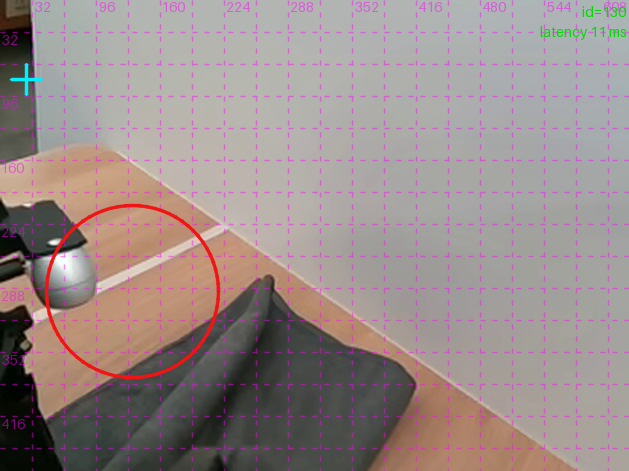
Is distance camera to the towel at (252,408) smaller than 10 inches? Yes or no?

No.

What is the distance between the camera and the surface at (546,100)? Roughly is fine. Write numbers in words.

Twenty inches.

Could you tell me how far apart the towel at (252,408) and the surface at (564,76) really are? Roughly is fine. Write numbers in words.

Thirteen inches.

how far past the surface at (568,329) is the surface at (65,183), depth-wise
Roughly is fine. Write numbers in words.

Eight inches.

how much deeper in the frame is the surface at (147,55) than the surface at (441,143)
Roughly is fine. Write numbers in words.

Seven inches.

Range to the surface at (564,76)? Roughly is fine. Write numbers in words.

Nineteen inches.

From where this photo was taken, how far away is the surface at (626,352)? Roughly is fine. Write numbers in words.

Twenty-one inches.

